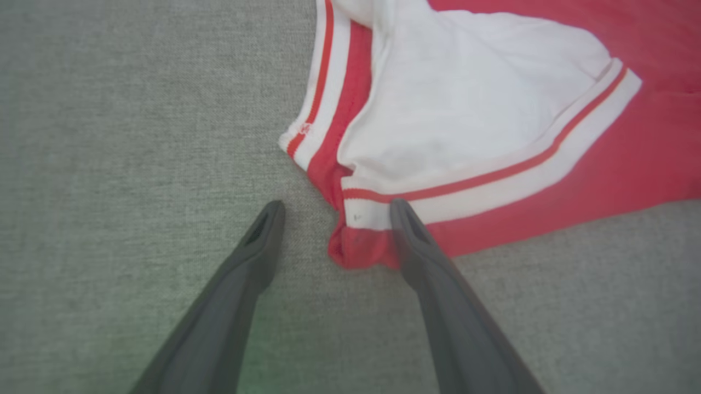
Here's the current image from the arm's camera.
The camera sees pixel [313, 150] at a depth of 10.6 centimeters.
The actual distance between pixel [148, 233] and pixel [64, 145] is close to 5.2 centimeters.
Pixel [133, 273] is at a depth of 9.0 centimeters.
The camera is separated from pixel [148, 233] by 9.4 centimeters.
The depth of pixel [439, 121] is 11.0 centimeters.
The camera depth at pixel [486, 198] is 10.7 centimeters.
